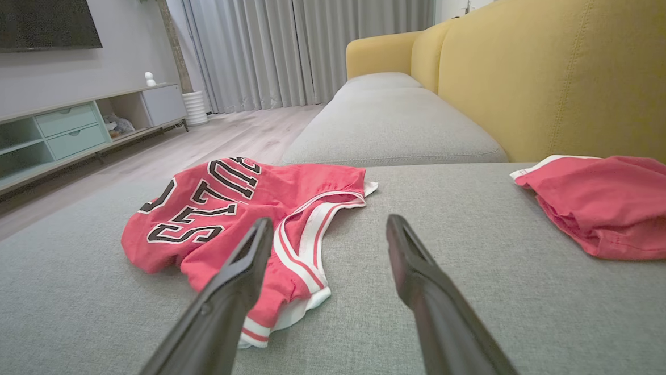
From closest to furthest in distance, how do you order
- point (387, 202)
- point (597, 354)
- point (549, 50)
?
1. point (597, 354)
2. point (387, 202)
3. point (549, 50)

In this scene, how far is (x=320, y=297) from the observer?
22.5cm

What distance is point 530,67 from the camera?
0.605m

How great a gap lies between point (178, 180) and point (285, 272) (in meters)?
0.166

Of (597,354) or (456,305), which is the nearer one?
(456,305)

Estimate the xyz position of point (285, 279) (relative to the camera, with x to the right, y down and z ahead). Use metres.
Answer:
(-0.039, 0.076, 0.226)

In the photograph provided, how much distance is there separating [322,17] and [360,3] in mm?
471

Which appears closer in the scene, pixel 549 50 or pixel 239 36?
pixel 549 50

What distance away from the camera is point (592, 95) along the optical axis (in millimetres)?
502

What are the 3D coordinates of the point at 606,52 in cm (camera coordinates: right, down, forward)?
(46.1, -22.8, 47.3)

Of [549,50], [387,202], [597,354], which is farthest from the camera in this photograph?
[549,50]

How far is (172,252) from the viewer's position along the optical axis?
0.252 m

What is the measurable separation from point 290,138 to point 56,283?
2066 millimetres

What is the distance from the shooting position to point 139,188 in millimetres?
504

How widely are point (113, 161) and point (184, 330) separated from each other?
2870mm

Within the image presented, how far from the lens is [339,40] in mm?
3506

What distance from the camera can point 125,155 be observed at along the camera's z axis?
7.927 ft

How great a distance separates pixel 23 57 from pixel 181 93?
1479 millimetres

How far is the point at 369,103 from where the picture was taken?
3.709 feet

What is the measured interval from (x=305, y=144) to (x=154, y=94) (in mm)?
2532

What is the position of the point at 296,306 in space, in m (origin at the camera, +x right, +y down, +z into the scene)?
(-0.030, 0.097, 0.222)

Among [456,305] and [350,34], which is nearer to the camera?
[456,305]

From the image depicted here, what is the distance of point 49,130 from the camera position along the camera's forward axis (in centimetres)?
171.7
